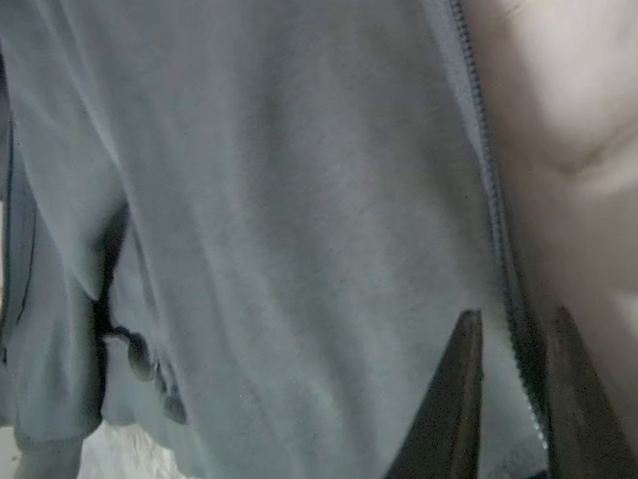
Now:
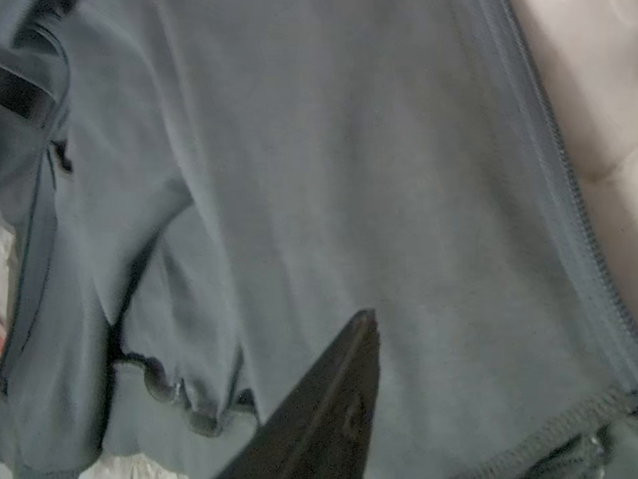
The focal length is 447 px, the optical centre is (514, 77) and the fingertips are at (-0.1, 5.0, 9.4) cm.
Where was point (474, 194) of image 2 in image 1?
[413, 185]
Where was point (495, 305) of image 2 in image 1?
[440, 324]
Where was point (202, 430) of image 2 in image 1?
[174, 415]
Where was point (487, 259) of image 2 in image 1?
[430, 268]
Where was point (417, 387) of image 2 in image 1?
[363, 410]
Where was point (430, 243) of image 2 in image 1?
[366, 245]
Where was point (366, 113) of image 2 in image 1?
[286, 84]
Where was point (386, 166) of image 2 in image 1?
[313, 148]
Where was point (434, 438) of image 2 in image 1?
[383, 469]
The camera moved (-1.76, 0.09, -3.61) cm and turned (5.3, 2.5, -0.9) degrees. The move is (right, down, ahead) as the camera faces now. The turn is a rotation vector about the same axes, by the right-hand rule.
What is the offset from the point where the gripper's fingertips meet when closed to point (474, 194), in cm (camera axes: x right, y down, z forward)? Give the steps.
In image 1: (413, 185)
Lens distortion: small
With the camera's turn undone = (413, 185) rotated by (-5.3, -2.5, 0.9) degrees = (387, 230)
Parallax in x = 387 - 474 = -87 px
Pixels from centre = 387 - 514 = -127 px
Depth = (focal length · move right - pixels from centre · move ahead) / parallax = (447 · (-1.76) - (-127) · (-3.61)) / (-87) = (-786.72 - 458.47) / (-87) = -1245.19 / (-87) = 14.3 cm
Right of the camera ≈ -1.3 cm
Down from the camera ≈ 3.5 cm
Offset = (right, down, depth) - fingertips = (-1.3, 3.5, 14.3) - (-0.1, 5.0, 9.4) = (-1.2, -1.5, 4.9) cm
Would the fingertips close on that exact spot? no
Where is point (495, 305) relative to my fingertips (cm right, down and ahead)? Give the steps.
In image 1: (440, 324)
Lens distortion: small
With the camera's turn undone = (440, 324) rotated by (-5.3, -2.5, 0.9) degrees = (410, 382)
Parallax in x = 410 - 495 = -85 px
Pixels from centre = 410 - 514 = -104 px
Depth = (focal length · move right - pixels from centre · move ahead) / parallax = (447 · (-1.76) - (-104) · (-3.61)) / (-85) = (-786.72 - 375.44) / (-85) = -1162.16 / (-85) = 13.7 cm
Right of the camera ≈ -0.6 cm
Down from the camera ≈ 6.5 cm
Offset = (right, down, depth) - fingertips = (-0.6, 6.5, 13.7) - (-0.1, 5.0, 9.4) = (-0.5, 1.5, 4.3) cm
Would the fingertips close on that exact spot? no
